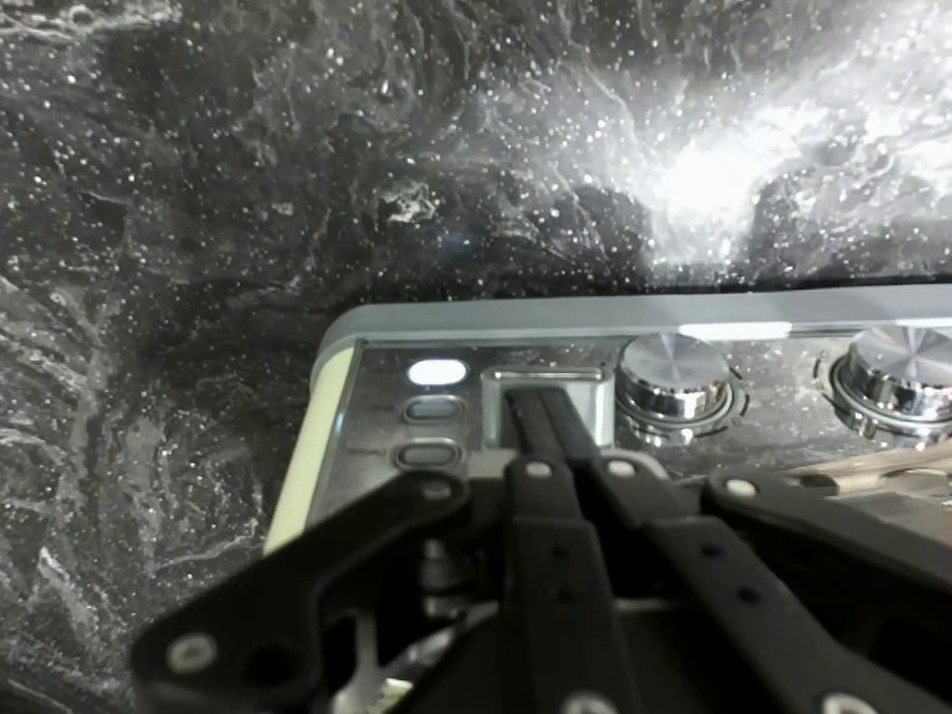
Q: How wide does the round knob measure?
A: About 2.8 centimetres.
